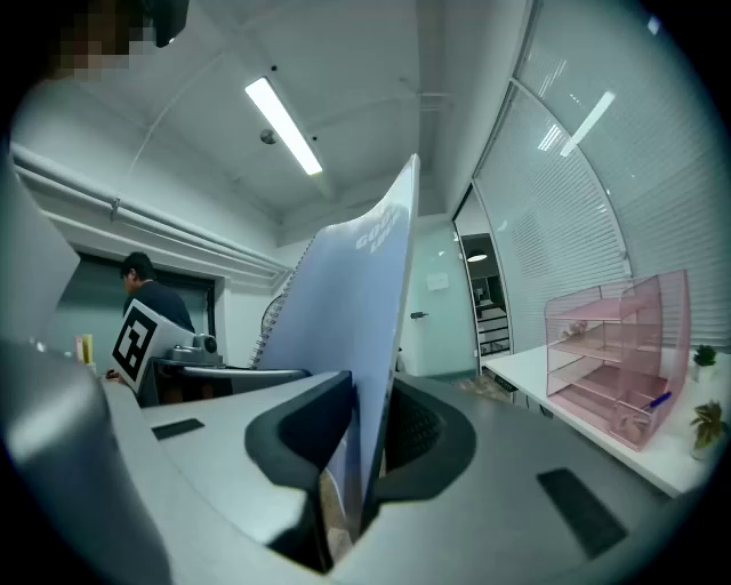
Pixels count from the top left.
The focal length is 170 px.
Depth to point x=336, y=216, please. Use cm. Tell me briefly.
From where the picture was taken, point x=336, y=216 is about 286.7cm away.

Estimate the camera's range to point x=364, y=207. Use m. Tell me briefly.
Point x=364, y=207 is at a depth of 2.781m.

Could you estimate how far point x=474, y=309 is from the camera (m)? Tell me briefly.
Looking through the camera, point x=474, y=309 is about 2.135m away.

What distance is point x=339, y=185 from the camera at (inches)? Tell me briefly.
Seen from the camera, point x=339, y=185 lies at a depth of 111.2in.

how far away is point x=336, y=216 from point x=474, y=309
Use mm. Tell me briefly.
distance from point x=474, y=309 to point x=336, y=216 is roughly 2636mm

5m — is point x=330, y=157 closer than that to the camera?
yes

